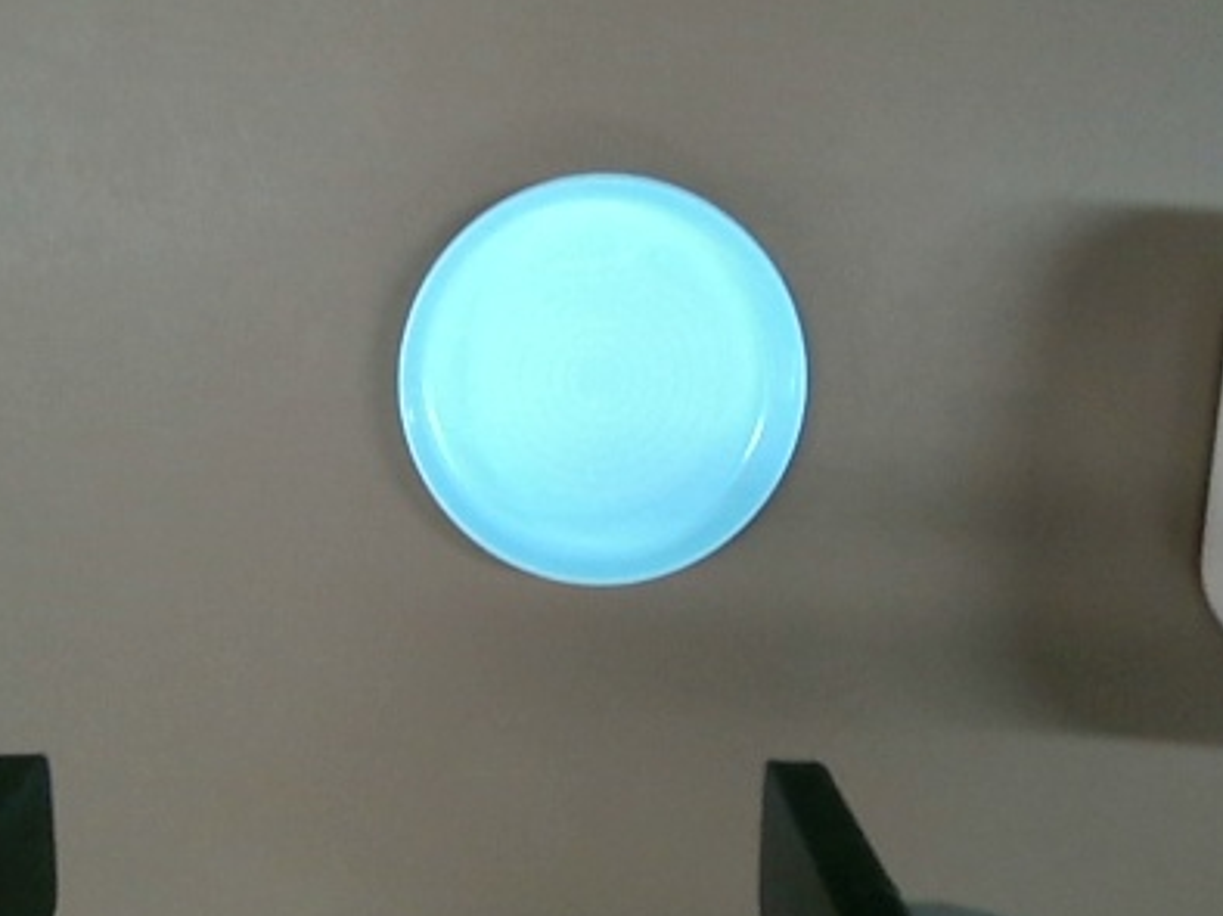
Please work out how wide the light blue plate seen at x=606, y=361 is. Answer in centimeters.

about 18.5 cm

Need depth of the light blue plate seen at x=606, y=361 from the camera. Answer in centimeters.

about 56.1 cm

